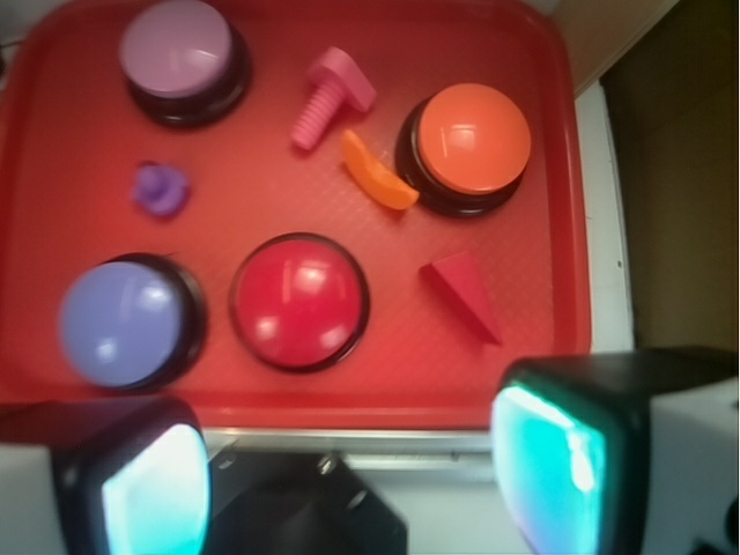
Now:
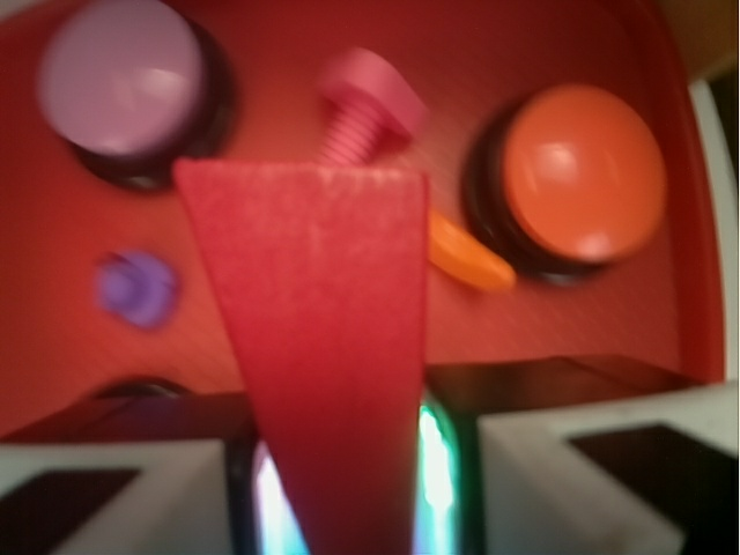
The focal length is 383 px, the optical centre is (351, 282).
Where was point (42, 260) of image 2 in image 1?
[94, 169]
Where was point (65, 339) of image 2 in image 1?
[100, 225]
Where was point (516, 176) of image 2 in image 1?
[424, 132]
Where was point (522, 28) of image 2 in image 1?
[452, 50]
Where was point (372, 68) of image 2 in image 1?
[340, 58]
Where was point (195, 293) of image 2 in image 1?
[202, 201]
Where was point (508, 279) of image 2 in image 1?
[414, 197]
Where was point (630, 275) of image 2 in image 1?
[516, 224]
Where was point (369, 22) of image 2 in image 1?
[347, 37]
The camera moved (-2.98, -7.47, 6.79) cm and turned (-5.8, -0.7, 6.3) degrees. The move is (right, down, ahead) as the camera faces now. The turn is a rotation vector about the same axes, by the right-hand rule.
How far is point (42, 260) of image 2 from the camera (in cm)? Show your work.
Same point in image 1: (94, 169)
Lens distortion: too large to triangulate
Depth ≈ 18.5 cm
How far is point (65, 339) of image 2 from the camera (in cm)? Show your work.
Same point in image 1: (100, 225)
Lens distortion: too large to triangulate
Depth ≈ 18.4 cm
